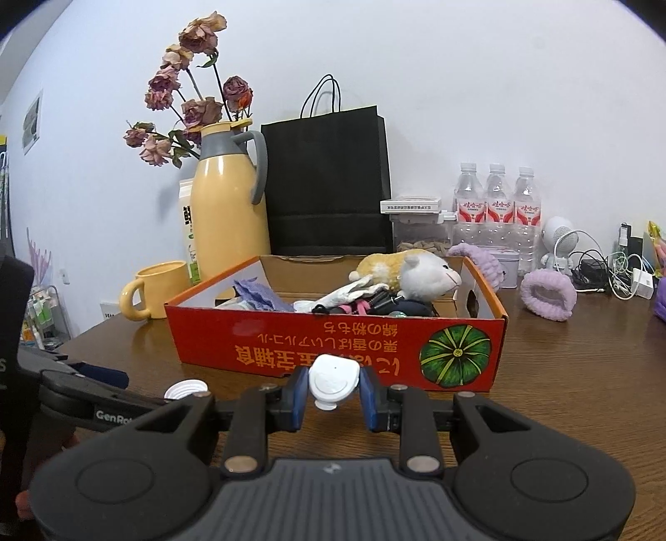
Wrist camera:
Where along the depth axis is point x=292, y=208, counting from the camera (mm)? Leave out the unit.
602

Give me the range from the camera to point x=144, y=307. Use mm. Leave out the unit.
449

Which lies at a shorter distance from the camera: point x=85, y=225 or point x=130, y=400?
point x=130, y=400

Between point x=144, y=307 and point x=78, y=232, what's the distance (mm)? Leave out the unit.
1068

